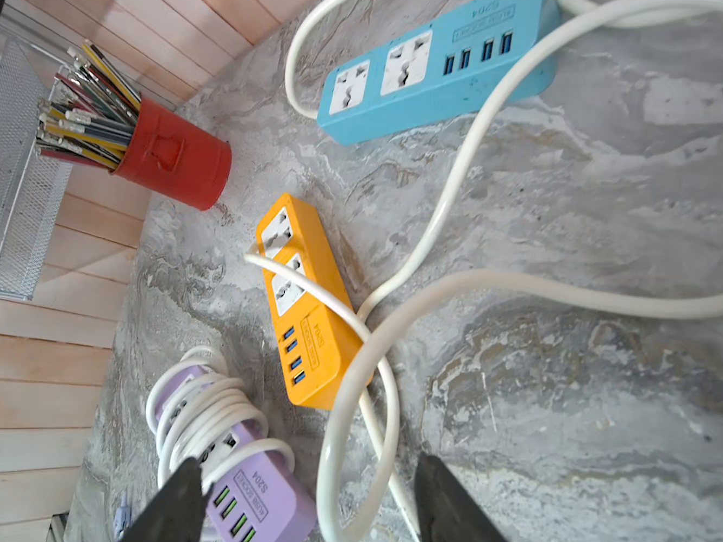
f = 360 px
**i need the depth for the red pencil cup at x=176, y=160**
The distance between the lens and the red pencil cup at x=176, y=160 is 41.4 cm.

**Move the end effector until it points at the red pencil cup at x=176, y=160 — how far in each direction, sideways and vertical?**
You point straight at the red pencil cup at x=176, y=160 after moving 15.8 cm to the left and 0.7 cm up.

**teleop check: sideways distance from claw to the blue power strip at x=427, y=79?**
The horizontal offset in the image from the tool tip to the blue power strip at x=427, y=79 is 6.7 cm to the right.

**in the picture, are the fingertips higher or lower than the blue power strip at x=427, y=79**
The fingertips are lower in the picture.

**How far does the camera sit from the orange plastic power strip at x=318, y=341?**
The orange plastic power strip at x=318, y=341 is at a depth of 22.8 cm.

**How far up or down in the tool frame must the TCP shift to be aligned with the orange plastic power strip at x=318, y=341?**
For the arm to point straight at the orange plastic power strip at x=318, y=341, its up/down shift in the tool frame is 5.1 cm down.

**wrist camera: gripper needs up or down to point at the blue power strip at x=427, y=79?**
In the camera picture, the jaws need to travel toward the blue power strip at x=427, y=79 by going up.

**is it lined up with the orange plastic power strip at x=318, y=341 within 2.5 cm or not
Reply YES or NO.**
NO

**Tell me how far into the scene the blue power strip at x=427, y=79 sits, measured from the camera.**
Looking through the camera, the blue power strip at x=427, y=79 is about 22.1 cm away.

